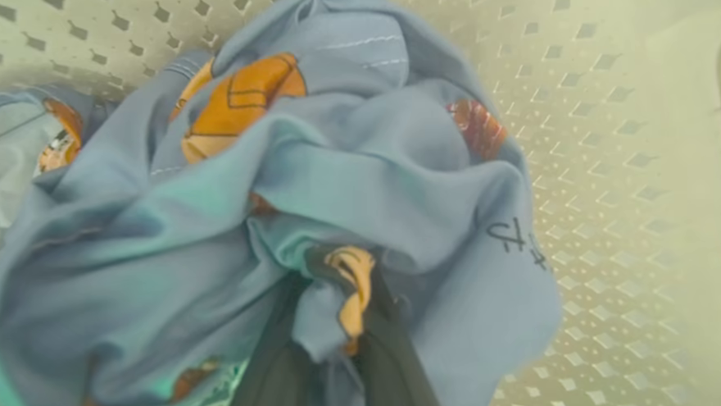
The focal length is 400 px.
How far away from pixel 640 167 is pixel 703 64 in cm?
3.3

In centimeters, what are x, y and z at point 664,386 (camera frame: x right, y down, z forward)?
(9.8, 5.9, 13.3)

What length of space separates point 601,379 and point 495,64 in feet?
0.402

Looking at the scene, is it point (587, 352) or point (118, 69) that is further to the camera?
point (587, 352)

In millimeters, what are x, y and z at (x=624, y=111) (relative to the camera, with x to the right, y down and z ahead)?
(76, -26, 118)

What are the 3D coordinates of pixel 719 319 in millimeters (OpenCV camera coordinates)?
(100, 32, 114)

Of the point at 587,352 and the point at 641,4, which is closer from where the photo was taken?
the point at 641,4

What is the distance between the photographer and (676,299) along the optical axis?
0.124m

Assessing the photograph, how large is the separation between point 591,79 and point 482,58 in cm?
3.5

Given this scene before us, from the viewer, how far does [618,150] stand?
0.125 meters

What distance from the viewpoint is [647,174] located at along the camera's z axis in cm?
12.0

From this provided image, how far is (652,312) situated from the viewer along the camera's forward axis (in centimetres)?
13.3

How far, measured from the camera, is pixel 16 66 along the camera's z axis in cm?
9.7

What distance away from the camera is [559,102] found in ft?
0.436

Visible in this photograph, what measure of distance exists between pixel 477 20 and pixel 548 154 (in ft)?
0.177

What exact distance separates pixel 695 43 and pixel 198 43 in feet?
0.428

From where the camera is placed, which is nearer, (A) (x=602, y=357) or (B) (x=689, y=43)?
(B) (x=689, y=43)

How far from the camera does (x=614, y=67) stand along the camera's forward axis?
114mm

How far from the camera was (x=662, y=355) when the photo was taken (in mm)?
132

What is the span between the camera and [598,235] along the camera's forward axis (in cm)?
14.3
